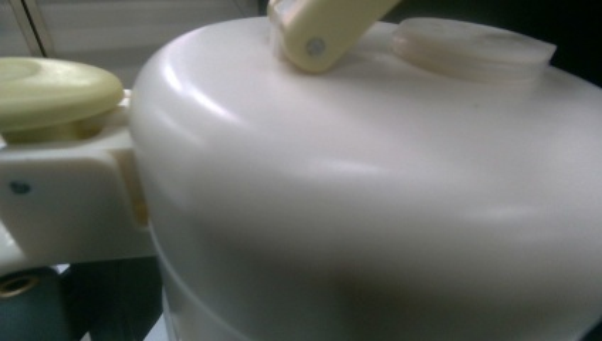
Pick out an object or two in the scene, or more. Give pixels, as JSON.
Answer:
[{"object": "pale yellow round button", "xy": [54, 88]}]

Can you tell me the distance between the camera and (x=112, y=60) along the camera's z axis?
3.856ft

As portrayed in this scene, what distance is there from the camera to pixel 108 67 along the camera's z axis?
3.868 ft

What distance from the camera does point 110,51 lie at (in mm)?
1156

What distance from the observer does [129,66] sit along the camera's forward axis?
1.22m

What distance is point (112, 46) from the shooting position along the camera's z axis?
1.15 meters

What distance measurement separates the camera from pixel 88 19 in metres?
1.07

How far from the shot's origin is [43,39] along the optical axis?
1.02m
